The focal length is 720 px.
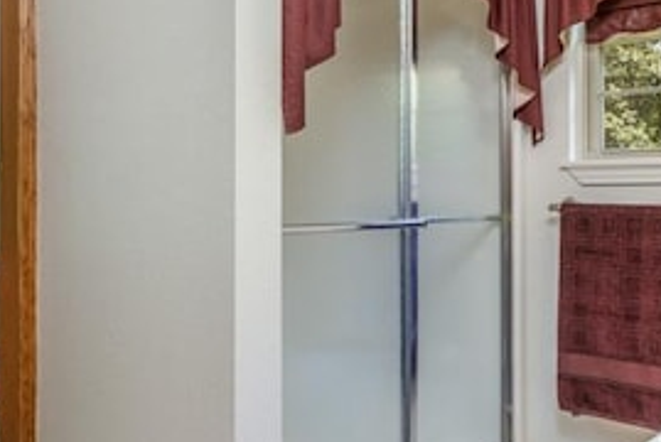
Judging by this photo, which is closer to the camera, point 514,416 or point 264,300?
point 264,300

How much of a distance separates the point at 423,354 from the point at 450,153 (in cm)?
71

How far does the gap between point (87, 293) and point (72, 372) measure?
246mm

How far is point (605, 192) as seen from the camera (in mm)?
2367

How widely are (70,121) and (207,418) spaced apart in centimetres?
97

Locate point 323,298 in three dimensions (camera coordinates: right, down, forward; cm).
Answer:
(-1, 23, 224)

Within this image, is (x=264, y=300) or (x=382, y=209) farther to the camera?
(x=382, y=209)

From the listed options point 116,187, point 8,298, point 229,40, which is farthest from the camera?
point 8,298

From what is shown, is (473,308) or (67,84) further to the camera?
(473,308)

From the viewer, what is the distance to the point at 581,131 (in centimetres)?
246

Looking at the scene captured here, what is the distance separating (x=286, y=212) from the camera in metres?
2.11

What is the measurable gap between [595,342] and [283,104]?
133cm

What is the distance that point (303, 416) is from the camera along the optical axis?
219 cm

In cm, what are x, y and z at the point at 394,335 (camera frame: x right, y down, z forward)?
(22, 38, 240)

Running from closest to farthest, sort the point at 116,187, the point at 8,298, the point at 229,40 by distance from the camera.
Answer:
the point at 229,40 → the point at 116,187 → the point at 8,298

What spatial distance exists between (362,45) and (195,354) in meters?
1.09

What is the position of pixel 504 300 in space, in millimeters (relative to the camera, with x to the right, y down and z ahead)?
(663, 298, 2647)

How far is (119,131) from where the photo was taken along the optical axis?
1.97m

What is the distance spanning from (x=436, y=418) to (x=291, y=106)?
1307 millimetres

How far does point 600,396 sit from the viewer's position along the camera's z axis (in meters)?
2.31

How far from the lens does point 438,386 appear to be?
8.33ft

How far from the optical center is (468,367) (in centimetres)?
263

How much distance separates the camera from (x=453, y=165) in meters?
2.52
